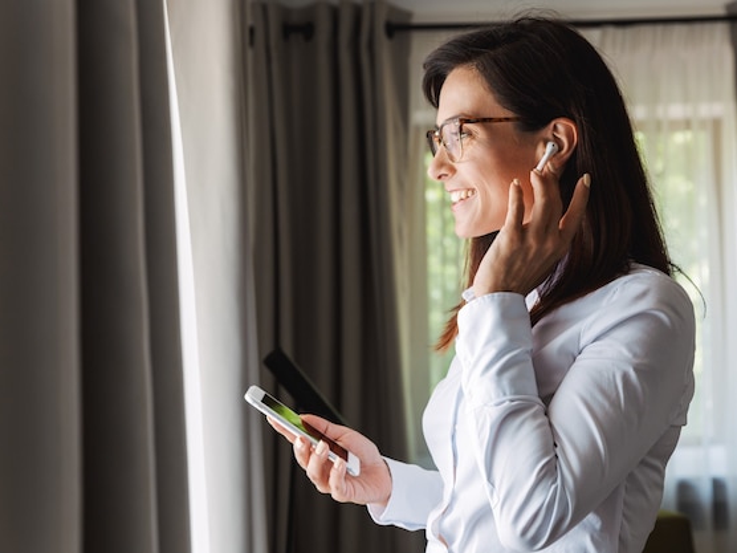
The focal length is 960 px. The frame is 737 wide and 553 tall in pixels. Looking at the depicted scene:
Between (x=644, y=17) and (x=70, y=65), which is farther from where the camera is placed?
(x=644, y=17)

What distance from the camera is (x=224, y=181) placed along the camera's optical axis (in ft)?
6.17

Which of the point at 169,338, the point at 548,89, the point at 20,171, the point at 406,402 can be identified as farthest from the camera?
the point at 406,402

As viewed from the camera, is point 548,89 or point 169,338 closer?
point 169,338

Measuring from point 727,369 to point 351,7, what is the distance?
2050mm

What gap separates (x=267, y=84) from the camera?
3.66 metres

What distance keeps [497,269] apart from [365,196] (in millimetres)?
2702

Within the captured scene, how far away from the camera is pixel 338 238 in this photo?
146 inches

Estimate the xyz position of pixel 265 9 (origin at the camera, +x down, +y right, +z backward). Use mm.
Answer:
(-1020, -393, -3666)

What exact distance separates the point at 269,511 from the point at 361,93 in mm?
1616

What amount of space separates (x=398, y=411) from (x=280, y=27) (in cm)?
154

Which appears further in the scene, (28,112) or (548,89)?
(548,89)

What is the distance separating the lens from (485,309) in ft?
3.30

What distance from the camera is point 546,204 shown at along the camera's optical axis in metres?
1.04

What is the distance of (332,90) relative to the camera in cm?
371

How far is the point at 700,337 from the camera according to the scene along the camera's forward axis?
152 inches

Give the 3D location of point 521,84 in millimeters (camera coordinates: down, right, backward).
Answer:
(-232, 185, -1156)

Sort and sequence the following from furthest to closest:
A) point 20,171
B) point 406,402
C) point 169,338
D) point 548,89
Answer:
1. point 406,402
2. point 548,89
3. point 169,338
4. point 20,171

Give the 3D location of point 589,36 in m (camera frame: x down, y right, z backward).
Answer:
(-0.96, 0.88, -3.84)

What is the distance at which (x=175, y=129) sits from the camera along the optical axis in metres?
1.69

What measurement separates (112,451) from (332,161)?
295cm

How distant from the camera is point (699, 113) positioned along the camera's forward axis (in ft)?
12.7

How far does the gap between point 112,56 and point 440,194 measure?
3.03 meters
